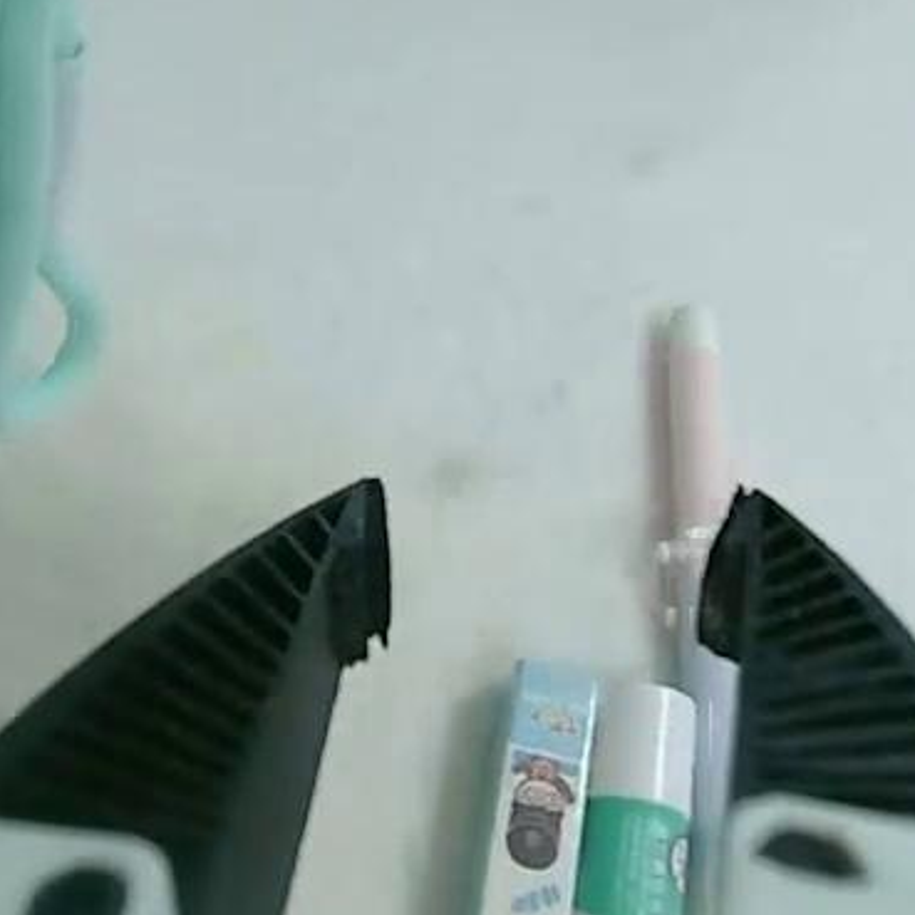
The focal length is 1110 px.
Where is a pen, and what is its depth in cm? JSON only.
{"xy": [698, 452], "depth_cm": 24.3}
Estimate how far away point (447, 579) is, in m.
0.224
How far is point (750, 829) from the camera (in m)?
0.080
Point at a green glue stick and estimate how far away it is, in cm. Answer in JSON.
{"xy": [633, 879], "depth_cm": 18.3}
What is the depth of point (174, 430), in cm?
23.2
